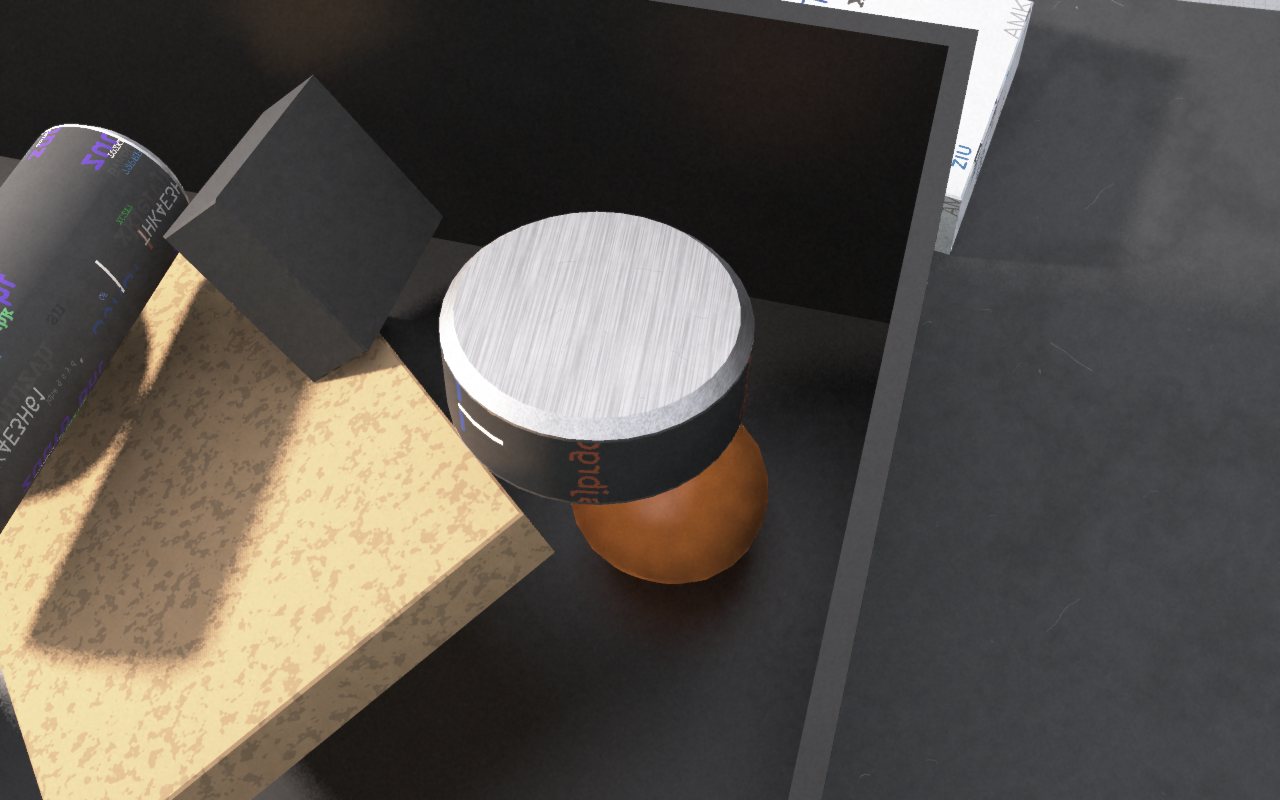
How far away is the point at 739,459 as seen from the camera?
1.546ft

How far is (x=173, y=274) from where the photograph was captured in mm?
497

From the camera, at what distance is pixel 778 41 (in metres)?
0.418

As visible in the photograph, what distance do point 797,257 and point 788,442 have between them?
69mm

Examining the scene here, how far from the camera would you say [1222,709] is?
1.587ft

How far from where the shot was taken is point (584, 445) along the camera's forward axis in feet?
1.180

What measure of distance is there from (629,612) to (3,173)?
33.9cm

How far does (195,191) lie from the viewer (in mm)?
604

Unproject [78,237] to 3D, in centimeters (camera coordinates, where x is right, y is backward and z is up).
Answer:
(-16.1, -41.1, 4.7)

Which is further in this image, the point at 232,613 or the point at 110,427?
the point at 110,427

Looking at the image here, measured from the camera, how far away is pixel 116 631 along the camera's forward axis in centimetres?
40.1

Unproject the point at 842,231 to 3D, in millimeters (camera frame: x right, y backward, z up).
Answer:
(71, -502, 59)

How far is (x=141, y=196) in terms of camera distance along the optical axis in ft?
1.406

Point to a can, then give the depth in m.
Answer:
(596,357), 0.371 m

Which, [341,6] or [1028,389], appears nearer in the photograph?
[341,6]

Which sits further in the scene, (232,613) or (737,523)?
(737,523)

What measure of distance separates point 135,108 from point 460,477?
259mm

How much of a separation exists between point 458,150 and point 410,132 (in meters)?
0.018
